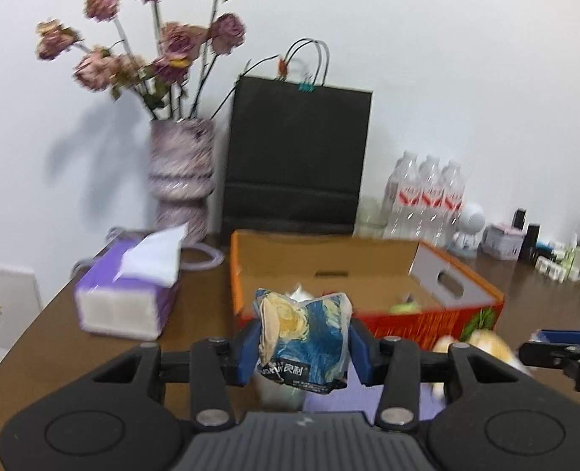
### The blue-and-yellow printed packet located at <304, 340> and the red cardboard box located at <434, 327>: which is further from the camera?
It's the red cardboard box.

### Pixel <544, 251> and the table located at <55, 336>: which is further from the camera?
It's pixel <544, 251>.

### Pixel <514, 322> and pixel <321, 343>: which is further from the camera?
It's pixel <514, 322>.

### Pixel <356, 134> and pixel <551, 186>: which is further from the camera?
It's pixel <551, 186>.

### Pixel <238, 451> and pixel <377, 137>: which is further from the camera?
It's pixel <377, 137>.

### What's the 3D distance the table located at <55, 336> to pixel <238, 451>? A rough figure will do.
About 36 cm.

